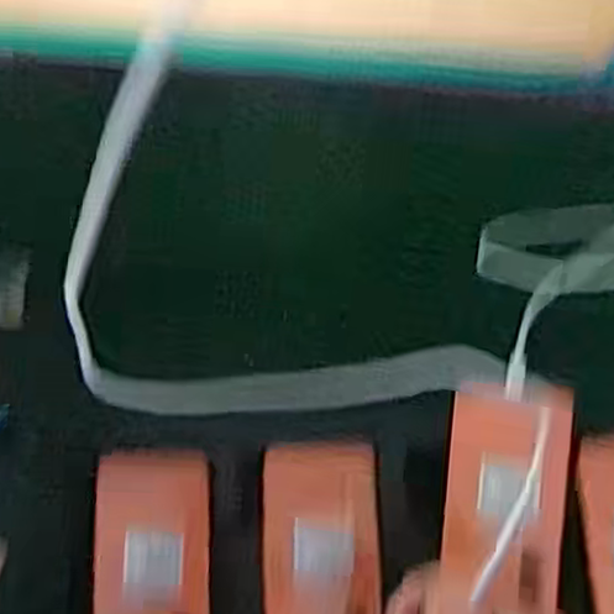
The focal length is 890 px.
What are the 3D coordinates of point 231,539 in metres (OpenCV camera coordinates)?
(-0.052, 0.160, 0.614)

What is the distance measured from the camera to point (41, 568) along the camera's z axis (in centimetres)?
65.3

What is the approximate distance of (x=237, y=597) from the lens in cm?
60.6

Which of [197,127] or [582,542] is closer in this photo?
[197,127]

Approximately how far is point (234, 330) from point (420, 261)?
136 mm

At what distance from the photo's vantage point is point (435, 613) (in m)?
0.477

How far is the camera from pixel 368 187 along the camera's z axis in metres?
0.604

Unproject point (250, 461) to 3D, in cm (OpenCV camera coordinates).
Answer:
(-4.0, 10.8, 62.3)

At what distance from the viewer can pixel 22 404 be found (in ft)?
2.170

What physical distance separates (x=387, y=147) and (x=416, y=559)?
27.8cm

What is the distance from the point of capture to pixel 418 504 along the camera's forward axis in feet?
2.036

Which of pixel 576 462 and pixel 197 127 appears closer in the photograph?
pixel 197 127

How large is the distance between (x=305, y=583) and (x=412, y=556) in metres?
0.074

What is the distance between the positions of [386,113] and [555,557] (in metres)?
0.316

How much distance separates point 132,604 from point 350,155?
0.333 meters

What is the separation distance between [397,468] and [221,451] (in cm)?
12.2

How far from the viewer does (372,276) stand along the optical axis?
2.017 feet

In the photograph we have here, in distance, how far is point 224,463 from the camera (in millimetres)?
620

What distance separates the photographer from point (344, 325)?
2.016 ft

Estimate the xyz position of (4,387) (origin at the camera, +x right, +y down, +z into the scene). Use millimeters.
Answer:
(-230, 61, 661)
